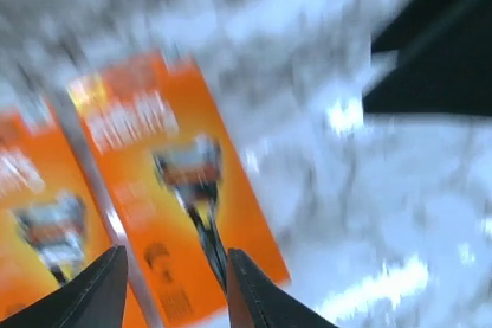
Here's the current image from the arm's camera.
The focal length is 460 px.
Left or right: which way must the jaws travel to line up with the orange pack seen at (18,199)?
left
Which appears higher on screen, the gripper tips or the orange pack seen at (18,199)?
the orange pack seen at (18,199)
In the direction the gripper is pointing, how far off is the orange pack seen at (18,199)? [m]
0.136 m
